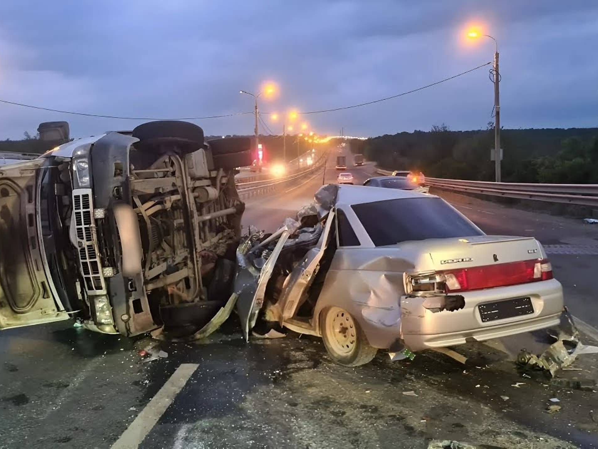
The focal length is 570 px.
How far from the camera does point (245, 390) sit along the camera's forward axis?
4.36m

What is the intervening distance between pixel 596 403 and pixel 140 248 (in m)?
3.72

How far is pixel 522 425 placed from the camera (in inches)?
144

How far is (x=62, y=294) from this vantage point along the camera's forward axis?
5544mm

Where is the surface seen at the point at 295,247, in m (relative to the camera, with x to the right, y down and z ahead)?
(-0.03, 0.23, 5.70)

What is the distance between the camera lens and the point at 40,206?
544 cm

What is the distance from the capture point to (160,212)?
5726mm

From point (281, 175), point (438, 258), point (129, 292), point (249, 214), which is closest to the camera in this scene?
point (438, 258)

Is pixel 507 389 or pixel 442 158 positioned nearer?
pixel 507 389

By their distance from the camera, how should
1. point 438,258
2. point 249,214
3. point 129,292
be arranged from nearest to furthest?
point 438,258 < point 129,292 < point 249,214

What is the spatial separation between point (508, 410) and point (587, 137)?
5266 cm

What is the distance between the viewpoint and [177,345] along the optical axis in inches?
219

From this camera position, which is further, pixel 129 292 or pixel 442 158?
pixel 442 158

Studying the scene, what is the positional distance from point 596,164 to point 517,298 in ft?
84.6

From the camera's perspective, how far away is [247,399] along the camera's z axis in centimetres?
420

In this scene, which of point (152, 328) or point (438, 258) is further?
point (152, 328)

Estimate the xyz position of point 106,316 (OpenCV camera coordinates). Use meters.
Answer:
(-1.68, 0.81, 4.97)

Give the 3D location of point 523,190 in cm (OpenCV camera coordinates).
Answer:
(926, -139, 2366)

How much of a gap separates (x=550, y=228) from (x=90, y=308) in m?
13.9

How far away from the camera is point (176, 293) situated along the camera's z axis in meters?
5.76

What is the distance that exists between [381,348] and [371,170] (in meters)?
75.7

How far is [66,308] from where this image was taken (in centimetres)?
555

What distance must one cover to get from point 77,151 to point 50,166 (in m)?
0.55
